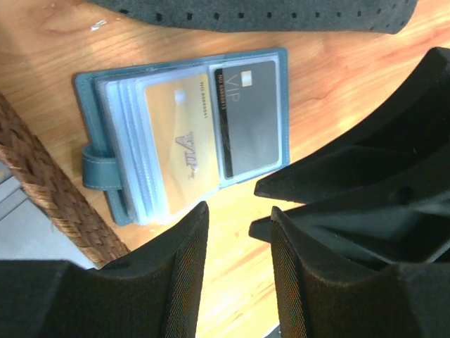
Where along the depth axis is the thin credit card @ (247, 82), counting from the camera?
The thin credit card @ (247, 82) sits 22.8 cm from the camera.
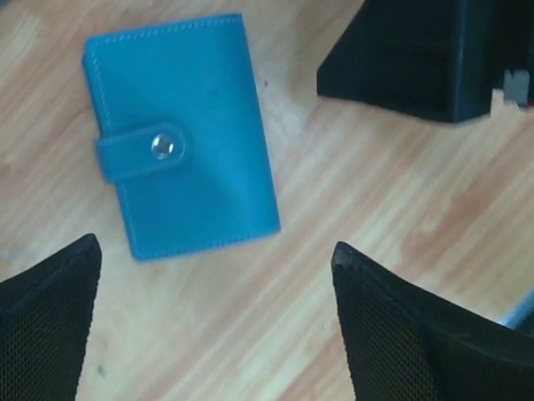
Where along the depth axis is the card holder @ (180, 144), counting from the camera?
The card holder @ (180, 144) sits 22.2 cm from the camera.
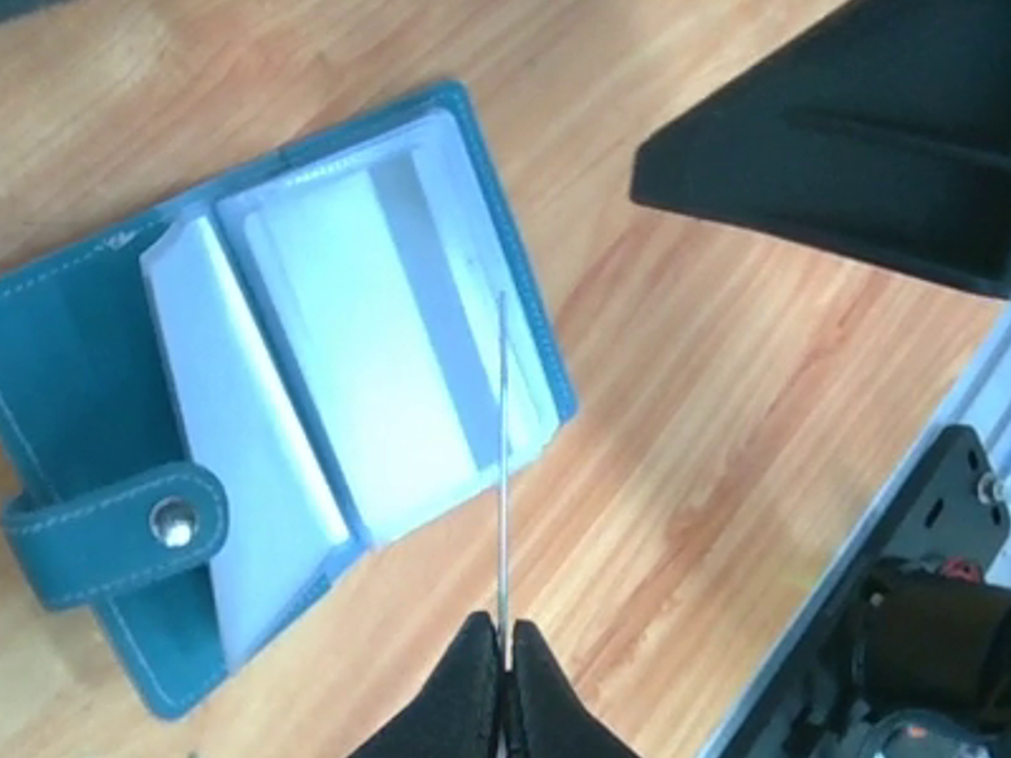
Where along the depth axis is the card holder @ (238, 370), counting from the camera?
The card holder @ (238, 370) sits 25.5 cm from the camera.
